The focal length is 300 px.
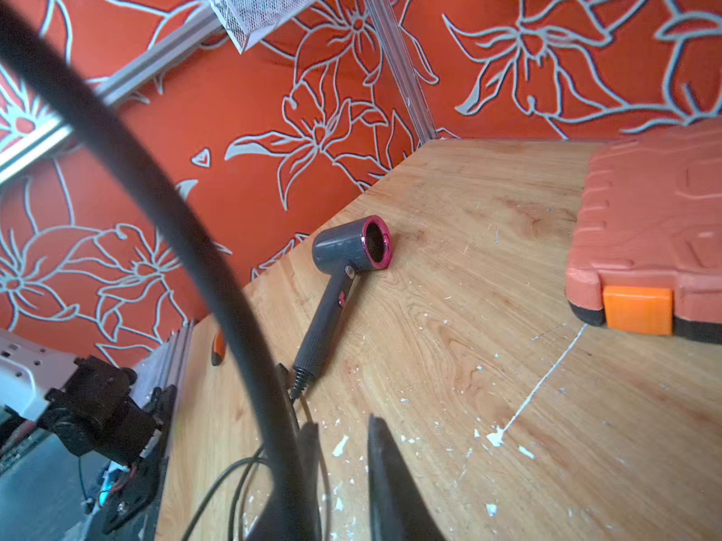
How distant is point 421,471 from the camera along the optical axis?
24.7 cm

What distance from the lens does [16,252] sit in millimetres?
552

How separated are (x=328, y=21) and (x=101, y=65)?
0.439 m

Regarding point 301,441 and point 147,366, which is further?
point 147,366

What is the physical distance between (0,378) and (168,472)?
0.701 ft

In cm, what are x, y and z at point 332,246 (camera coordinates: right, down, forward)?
(-4.6, -3.5, 46.2)

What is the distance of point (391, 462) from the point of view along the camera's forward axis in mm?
79

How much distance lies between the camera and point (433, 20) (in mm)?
575

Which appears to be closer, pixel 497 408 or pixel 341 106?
pixel 497 408

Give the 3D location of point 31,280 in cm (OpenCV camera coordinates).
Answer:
(-66.6, 1.9, 57.6)

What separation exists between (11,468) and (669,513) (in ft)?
3.536

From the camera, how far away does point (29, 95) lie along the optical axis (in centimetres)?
49.1

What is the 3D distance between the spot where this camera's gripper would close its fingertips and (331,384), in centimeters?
27.4

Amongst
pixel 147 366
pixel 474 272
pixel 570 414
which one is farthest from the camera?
pixel 147 366

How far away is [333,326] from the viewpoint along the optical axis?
0.399 m

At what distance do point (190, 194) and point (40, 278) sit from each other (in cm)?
33.3

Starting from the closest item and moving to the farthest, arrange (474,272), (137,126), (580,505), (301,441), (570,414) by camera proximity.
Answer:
(301,441) < (580,505) < (570,414) < (474,272) < (137,126)

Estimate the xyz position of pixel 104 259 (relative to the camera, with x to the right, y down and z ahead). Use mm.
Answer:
(-545, -22, 611)

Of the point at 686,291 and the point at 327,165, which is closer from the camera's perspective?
the point at 686,291

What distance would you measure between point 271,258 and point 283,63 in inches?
15.94

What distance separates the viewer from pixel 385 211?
23.76 inches

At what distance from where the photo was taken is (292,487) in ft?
0.206

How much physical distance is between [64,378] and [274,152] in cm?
51.8

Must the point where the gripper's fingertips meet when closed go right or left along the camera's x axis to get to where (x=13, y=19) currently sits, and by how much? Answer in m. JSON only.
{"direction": "left", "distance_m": 0.042}

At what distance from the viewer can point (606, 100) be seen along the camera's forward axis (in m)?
0.420

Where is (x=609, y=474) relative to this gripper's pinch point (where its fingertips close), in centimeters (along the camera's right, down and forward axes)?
(15.6, 6.8, 10.1)

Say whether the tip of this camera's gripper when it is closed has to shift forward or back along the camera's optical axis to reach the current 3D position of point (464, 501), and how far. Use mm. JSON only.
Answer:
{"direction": "forward", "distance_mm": 125}
